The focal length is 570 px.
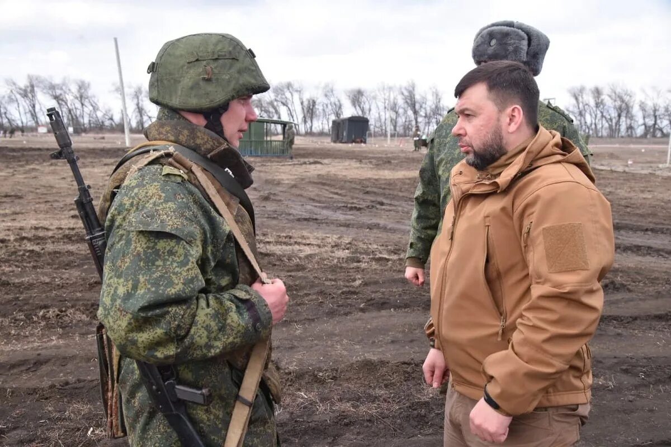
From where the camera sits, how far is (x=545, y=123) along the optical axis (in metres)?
2.96

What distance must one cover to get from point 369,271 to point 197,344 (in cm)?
593

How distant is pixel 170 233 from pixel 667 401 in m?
3.98

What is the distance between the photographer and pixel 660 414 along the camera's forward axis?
12.8 feet

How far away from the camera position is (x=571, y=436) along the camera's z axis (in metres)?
1.98

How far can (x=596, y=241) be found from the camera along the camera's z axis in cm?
177

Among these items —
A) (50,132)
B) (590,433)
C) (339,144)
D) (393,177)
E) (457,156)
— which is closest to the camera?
(457,156)

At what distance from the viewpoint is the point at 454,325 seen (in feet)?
6.78

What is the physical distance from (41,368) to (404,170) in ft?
60.1

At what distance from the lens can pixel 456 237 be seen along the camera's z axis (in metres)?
2.08

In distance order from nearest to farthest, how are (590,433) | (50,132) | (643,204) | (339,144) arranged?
(590,433) < (643,204) < (339,144) < (50,132)

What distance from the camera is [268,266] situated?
776cm

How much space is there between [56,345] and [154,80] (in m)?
3.97

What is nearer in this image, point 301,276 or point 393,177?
point 301,276

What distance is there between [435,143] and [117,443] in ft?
9.05

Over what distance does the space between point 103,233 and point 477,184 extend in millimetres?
1344

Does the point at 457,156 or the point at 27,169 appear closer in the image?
the point at 457,156

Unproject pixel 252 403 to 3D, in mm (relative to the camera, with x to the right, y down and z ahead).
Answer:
(-281, 609, 1920)

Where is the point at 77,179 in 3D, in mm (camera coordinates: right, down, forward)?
(-957, -163, 2102)

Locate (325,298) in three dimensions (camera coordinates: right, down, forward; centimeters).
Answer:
(-11, 85, 642)

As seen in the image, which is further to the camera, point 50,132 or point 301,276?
point 50,132

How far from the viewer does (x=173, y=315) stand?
165 centimetres

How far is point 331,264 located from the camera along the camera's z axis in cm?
791
